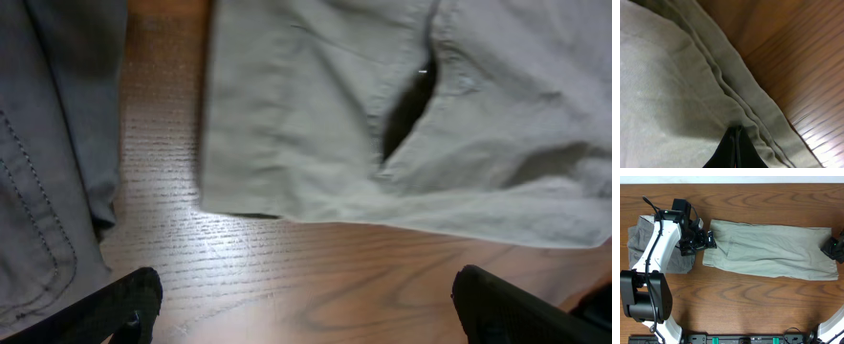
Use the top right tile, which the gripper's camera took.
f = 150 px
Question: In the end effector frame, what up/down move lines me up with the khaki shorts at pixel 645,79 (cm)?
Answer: up by 3.4

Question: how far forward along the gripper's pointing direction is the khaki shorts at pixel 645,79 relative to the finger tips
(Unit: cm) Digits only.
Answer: 1.5

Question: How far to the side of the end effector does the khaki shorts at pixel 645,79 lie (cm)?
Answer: left by 5.8

